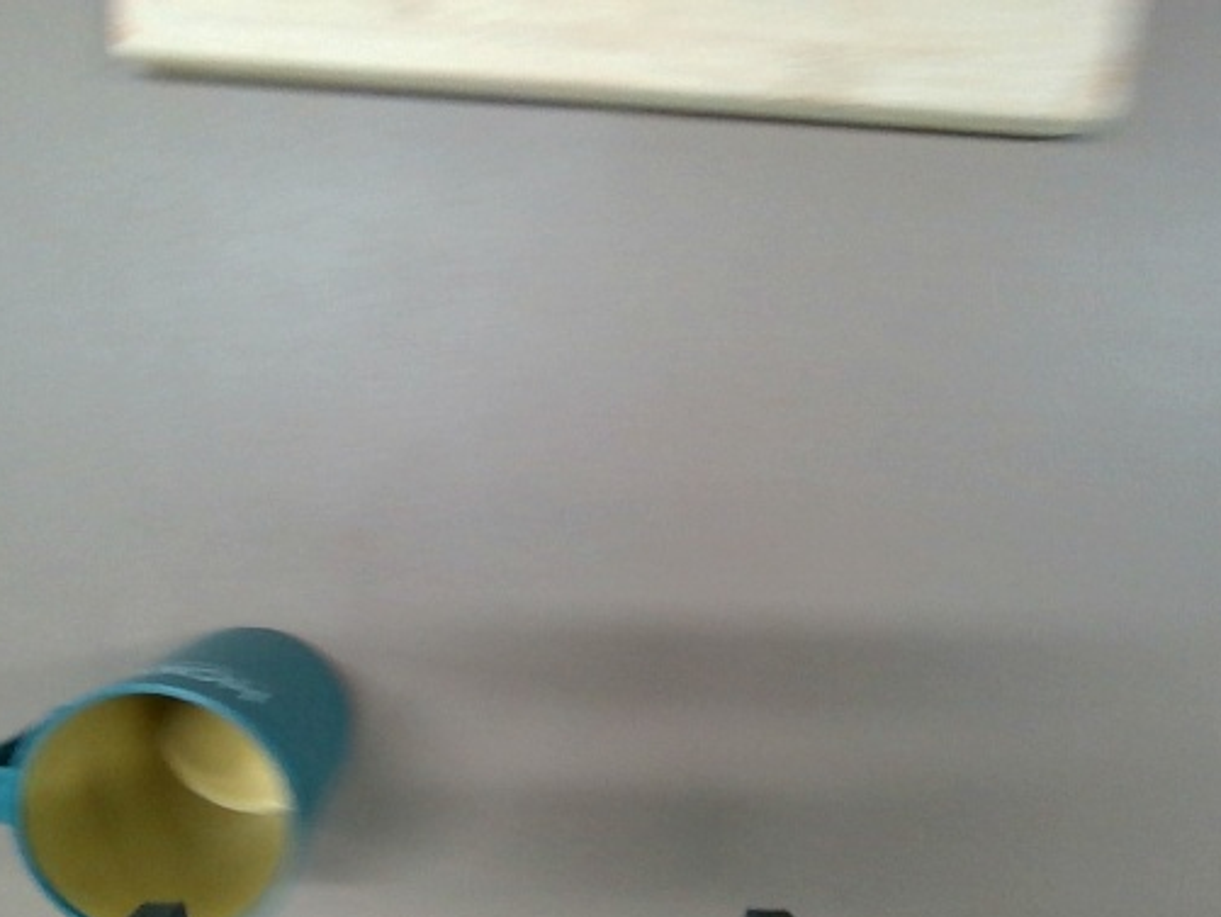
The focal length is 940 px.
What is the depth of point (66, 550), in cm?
35.3
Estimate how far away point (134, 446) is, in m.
0.347
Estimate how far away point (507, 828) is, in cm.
36.8
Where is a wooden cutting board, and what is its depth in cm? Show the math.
Position in the image: (996, 66)
Edge pixels: (169, 68), (1134, 68)
Span in the image = 1134 - 169 = 965 px
True span: about 33.4 cm
Depth = focal length * true span / span in the image = 940 * 33.4 / 965 = 32.5 cm
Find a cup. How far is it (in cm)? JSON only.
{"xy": [173, 784], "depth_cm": 34.4}
